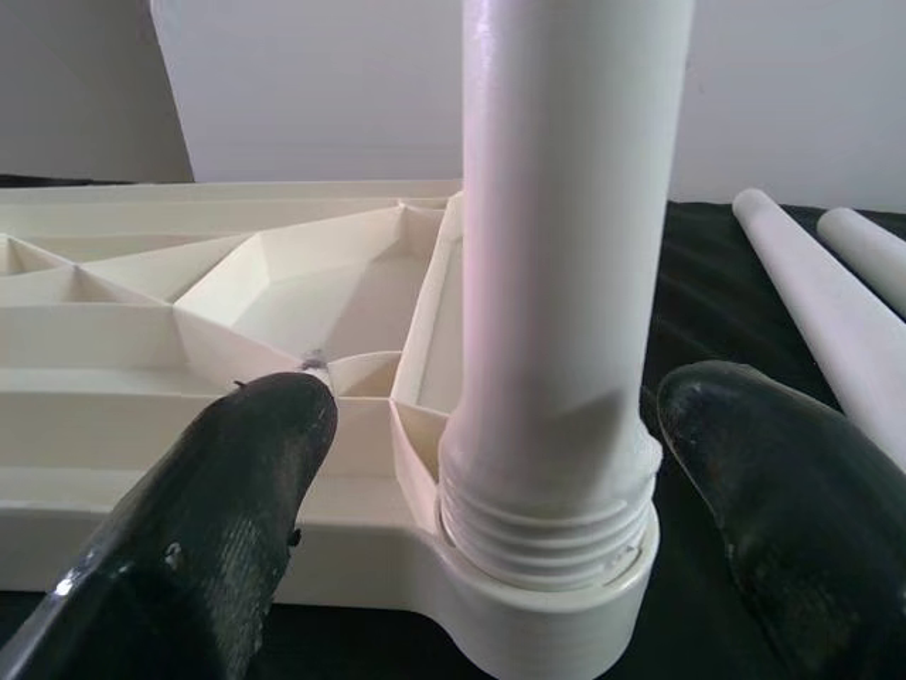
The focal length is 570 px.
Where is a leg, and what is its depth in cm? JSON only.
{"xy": [566, 254], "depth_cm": 8.4}
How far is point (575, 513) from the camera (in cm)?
10.2
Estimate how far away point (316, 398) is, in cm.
9.3
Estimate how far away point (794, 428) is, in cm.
7.3
